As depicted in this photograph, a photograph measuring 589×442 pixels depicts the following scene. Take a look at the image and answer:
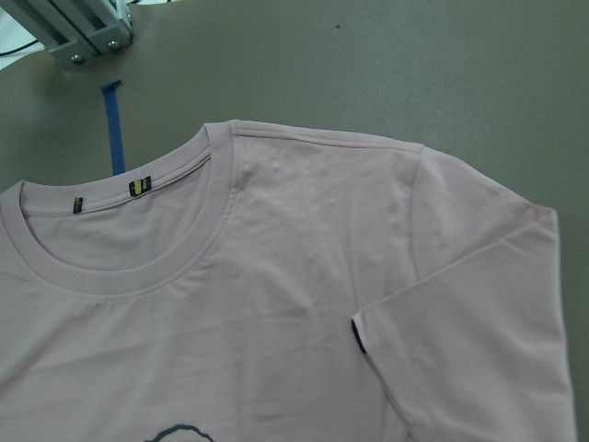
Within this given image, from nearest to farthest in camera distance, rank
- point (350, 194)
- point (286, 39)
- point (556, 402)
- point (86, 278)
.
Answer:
point (556, 402), point (350, 194), point (86, 278), point (286, 39)

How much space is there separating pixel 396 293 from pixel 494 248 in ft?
0.21

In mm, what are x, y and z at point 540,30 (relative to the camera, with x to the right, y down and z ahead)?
(165, -127, 286)

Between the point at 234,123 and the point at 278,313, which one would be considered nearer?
the point at 278,313

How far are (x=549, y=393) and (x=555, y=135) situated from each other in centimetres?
15.2

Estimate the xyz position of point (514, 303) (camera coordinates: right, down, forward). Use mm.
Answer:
(123, 47, 239)

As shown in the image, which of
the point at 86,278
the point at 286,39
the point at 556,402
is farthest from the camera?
the point at 286,39

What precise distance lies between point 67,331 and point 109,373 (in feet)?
0.14

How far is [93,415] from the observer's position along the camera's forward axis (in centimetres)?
26.8

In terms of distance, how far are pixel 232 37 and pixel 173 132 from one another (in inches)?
3.52

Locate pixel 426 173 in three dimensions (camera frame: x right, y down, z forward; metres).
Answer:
(0.083, -0.029, 0.270)

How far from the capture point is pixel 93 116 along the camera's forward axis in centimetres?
33.8

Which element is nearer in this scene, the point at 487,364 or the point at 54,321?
the point at 487,364

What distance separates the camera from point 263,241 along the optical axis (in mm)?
279

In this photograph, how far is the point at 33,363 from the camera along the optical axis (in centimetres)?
28.6

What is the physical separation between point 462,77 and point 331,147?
0.327 ft

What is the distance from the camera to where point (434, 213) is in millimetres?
261

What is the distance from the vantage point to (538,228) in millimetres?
249

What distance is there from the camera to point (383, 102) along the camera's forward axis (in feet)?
0.96

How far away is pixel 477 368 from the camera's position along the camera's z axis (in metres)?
0.23

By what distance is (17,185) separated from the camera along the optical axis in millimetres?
333

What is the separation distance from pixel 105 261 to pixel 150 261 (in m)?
0.04
